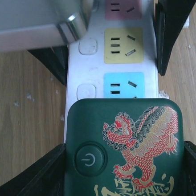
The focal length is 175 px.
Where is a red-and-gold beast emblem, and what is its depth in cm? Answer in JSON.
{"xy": [140, 145], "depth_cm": 7.3}
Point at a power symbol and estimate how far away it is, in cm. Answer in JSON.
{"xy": [89, 160], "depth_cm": 7.3}
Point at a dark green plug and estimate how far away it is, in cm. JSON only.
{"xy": [124, 116], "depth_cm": 7.6}
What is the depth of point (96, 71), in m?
0.142
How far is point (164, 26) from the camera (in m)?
0.109
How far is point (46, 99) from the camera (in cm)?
17.8
